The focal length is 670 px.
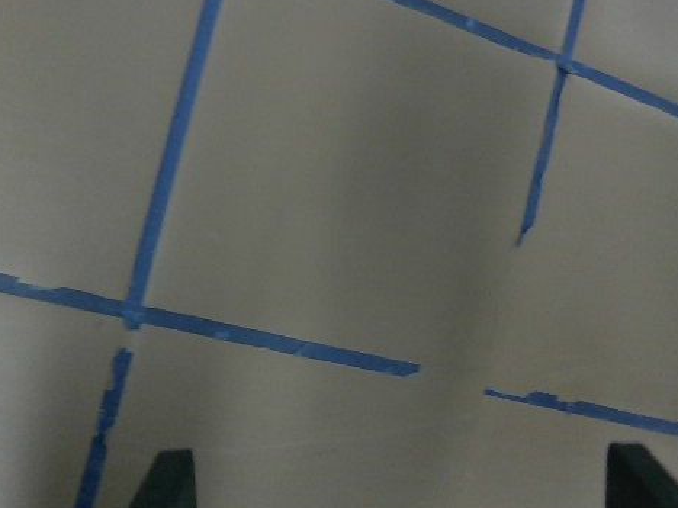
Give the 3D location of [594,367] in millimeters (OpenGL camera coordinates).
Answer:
(187, -83, -497)

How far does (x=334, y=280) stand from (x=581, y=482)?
0.242 meters

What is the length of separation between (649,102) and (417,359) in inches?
10.43

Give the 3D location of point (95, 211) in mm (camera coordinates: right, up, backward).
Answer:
(-139, 25, -385)

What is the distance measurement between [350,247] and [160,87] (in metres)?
0.152

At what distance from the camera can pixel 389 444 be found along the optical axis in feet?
1.473

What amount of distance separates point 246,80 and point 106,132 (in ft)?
0.288

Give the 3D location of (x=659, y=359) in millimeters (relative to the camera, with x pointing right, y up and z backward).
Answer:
(244, -80, -515)

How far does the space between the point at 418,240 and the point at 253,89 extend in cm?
14.5

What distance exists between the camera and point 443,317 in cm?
45.7

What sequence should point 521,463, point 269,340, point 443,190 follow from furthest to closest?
point 521,463 > point 443,190 > point 269,340

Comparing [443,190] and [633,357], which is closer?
[443,190]

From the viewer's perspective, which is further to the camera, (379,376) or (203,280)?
(379,376)

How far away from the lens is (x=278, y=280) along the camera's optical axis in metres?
0.420

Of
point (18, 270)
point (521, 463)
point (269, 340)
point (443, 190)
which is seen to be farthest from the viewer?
point (521, 463)

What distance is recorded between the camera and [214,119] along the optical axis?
0.403 m

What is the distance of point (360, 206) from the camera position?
1.425 feet

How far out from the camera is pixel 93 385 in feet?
1.280

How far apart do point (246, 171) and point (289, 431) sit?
16.4cm

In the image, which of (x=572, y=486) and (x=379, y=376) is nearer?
(x=379, y=376)

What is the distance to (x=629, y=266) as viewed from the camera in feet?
1.649

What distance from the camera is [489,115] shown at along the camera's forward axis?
460mm

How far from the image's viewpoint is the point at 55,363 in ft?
1.258
